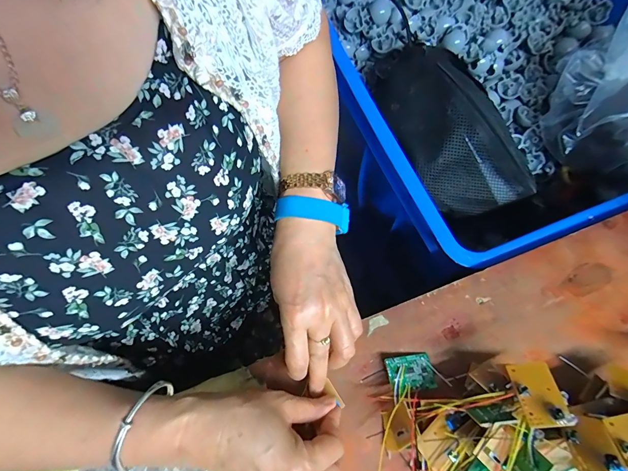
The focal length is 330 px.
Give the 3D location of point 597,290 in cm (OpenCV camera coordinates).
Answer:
(28.8, 5.6, 33.7)

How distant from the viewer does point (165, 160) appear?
0.641 ft

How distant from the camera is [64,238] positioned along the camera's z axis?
0.175 metres

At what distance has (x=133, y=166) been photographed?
0.186 m

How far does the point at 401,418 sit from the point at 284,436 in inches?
3.90

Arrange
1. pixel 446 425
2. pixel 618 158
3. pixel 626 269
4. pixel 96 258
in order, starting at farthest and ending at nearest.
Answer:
pixel 618 158 > pixel 626 269 > pixel 446 425 > pixel 96 258

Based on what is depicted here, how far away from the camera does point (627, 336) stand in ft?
1.053

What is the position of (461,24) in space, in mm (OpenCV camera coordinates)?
(249, -358, 565)

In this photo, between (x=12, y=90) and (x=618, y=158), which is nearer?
(x=12, y=90)

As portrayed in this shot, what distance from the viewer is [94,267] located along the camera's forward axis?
190 millimetres

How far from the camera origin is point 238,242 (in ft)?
1.155

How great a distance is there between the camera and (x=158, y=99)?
18.3 cm

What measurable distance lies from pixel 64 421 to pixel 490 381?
1.061ft

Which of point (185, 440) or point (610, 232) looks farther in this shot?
point (610, 232)

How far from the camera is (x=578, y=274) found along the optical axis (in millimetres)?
342

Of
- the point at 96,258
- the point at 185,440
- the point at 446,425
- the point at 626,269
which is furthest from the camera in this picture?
the point at 626,269

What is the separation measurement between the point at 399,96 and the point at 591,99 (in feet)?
0.844

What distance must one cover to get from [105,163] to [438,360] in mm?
311

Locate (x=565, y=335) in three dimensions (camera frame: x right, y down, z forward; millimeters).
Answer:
(246, 98, 324)

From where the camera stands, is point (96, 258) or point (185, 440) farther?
point (185, 440)

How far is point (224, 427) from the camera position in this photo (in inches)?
8.83

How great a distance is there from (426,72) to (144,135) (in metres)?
0.386

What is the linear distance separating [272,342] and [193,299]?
0.381 ft
